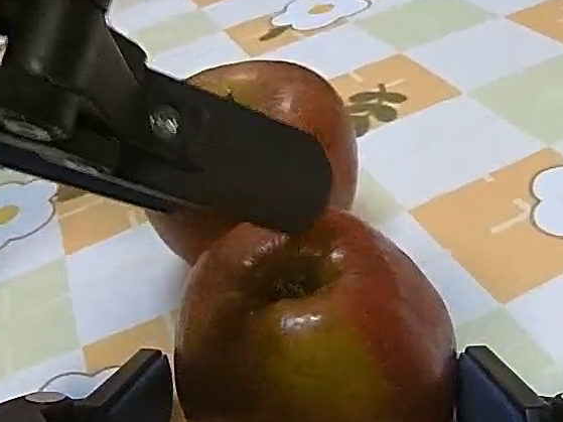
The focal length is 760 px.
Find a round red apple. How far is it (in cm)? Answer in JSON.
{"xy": [315, 365], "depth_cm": 11.3}
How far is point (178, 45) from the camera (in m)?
0.41
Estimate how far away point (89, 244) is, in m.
0.27
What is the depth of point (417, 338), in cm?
12.2
